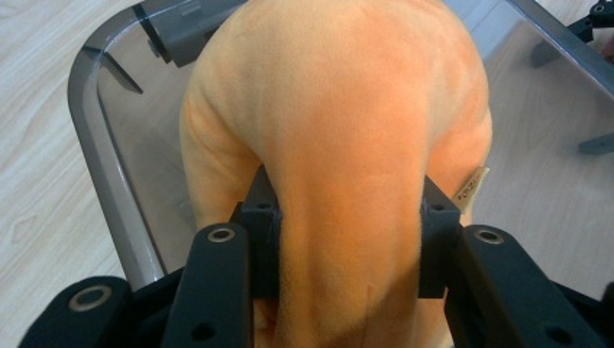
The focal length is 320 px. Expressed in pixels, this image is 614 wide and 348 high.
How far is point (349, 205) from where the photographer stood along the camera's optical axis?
2.89 inches

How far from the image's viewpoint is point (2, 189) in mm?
231

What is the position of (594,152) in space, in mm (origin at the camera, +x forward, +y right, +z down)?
(231, 213, -16)

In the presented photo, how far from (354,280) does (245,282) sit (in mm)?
28

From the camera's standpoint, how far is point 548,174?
229mm

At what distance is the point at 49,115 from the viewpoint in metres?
0.253

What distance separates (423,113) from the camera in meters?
0.076

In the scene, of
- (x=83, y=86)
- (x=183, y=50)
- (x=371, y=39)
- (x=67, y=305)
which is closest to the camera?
(x=67, y=305)

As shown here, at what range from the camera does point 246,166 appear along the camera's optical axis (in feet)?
0.330

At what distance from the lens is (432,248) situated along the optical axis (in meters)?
0.078

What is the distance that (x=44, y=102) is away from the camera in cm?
25.7

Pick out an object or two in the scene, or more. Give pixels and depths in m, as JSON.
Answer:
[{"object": "plush", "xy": [348, 145], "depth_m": 0.073}]

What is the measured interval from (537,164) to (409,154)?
0.709 feet

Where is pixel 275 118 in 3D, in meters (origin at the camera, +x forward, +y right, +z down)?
(0.079, -0.008, -0.014)

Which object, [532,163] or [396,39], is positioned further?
[532,163]

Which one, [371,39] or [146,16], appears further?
[146,16]

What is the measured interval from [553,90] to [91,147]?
0.316 m

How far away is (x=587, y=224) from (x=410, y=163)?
22.5 centimetres
